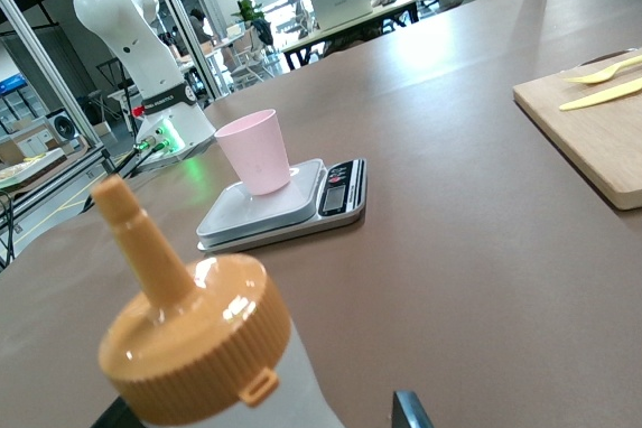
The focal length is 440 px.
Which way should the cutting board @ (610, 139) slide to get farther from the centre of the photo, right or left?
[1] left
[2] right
[2]
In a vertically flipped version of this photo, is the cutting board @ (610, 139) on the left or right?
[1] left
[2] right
[2]
